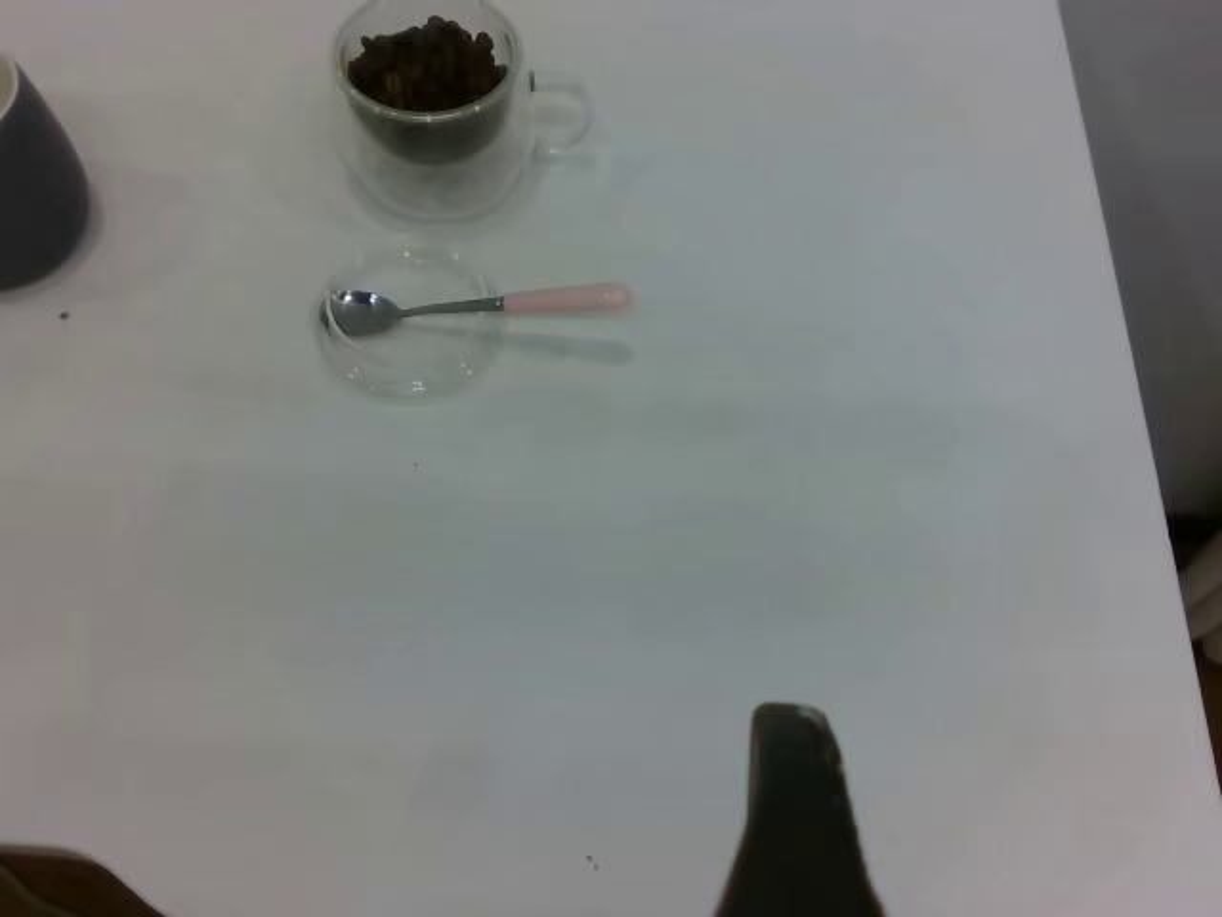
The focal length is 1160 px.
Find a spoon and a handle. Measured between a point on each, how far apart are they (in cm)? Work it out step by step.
Spoon: pixel (363, 314), depth ≈ 54.7 cm
Handle: pixel (596, 297), depth ≈ 55.4 cm
Offset across the image ≈ 11.0 cm
Depth offset = 55.4 - 54.7 = 0.7 cm
Straight-line distance = √(offset across the image² + depth offset²) = √(11.0² + 0.7²) = 11.0 cm
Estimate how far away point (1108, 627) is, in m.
0.489
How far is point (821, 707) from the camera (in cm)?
46.7
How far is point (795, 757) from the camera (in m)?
0.109
